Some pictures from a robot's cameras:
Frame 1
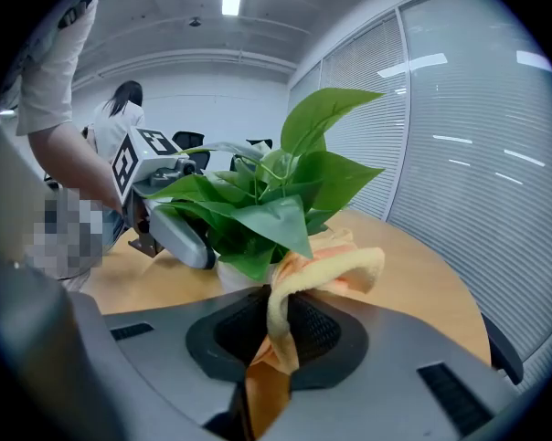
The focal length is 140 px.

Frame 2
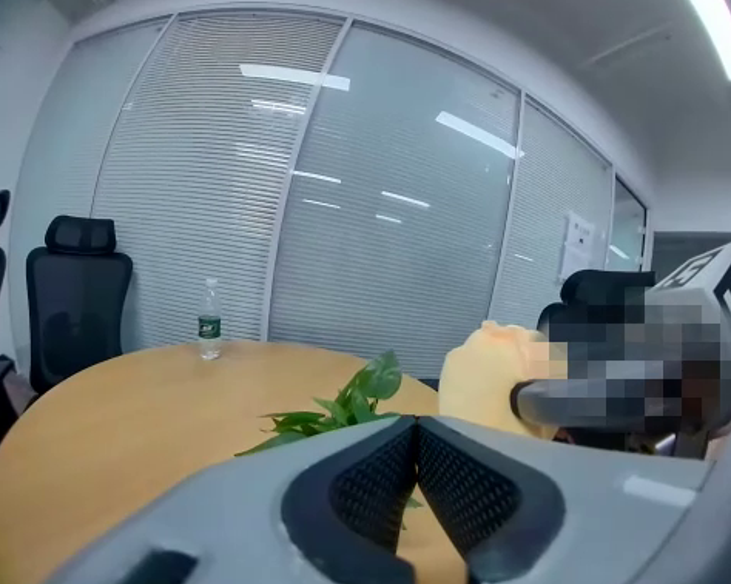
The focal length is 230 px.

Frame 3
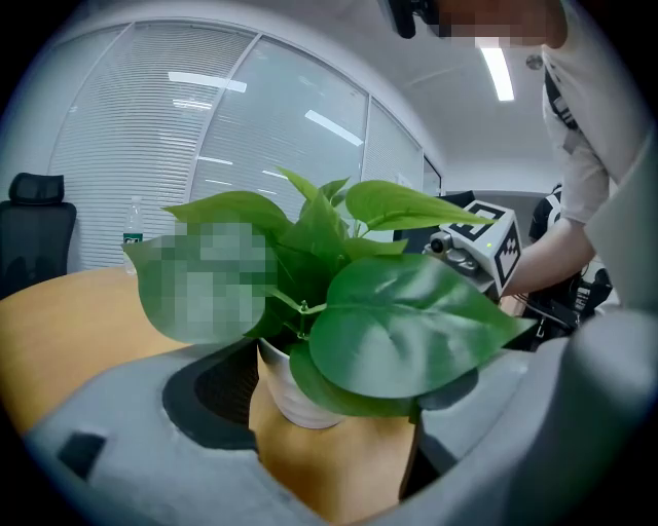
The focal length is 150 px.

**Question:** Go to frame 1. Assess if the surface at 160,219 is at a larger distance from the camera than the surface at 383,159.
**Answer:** nope

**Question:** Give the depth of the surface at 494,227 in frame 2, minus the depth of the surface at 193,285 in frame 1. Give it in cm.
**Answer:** 92.1 cm

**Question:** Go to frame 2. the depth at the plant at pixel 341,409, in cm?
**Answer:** around 24.2 cm

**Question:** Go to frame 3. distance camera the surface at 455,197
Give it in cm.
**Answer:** around 59.8 cm

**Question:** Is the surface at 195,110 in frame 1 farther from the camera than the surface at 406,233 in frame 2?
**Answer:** yep

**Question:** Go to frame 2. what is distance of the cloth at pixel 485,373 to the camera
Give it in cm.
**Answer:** around 14.1 cm

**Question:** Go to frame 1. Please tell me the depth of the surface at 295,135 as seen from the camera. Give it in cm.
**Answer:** around 11.2 cm

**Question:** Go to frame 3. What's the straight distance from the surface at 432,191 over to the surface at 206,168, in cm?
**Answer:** around 292.1 cm

